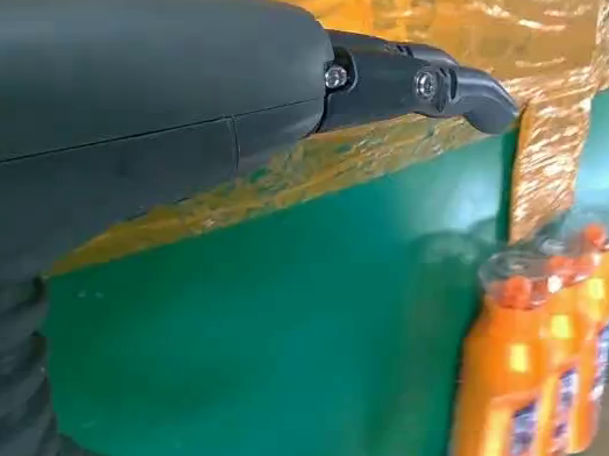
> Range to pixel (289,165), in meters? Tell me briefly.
Pixel (289,165) appears at a camera distance of 0.244 meters.
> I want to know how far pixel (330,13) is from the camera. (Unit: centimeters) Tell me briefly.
Looking through the camera, pixel (330,13) is about 22.5 centimeters away.
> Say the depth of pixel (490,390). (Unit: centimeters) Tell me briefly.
From the lens, pixel (490,390) is about 38.7 centimeters away.
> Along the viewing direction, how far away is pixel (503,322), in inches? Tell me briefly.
From the viewpoint of this photo, pixel (503,322) is 14.9 inches away.
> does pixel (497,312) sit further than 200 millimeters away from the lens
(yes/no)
yes
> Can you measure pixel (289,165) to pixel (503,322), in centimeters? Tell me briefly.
The direct distance between pixel (289,165) and pixel (503,322) works out to 23.8 centimeters.
